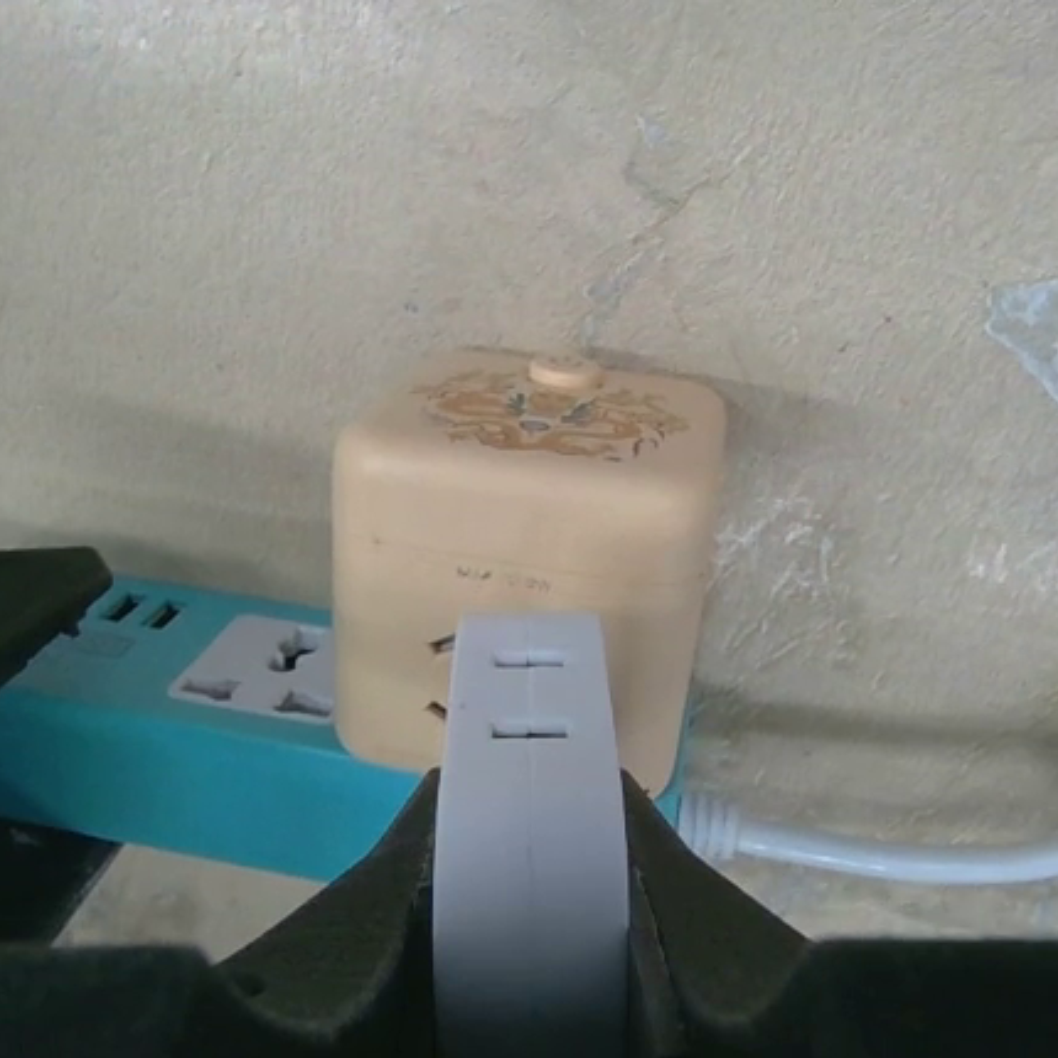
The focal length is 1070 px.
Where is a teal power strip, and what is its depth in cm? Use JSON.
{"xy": [153, 744], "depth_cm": 19.4}
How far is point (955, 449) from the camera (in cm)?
19.1
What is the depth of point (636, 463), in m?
0.15
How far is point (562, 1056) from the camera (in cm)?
9.7
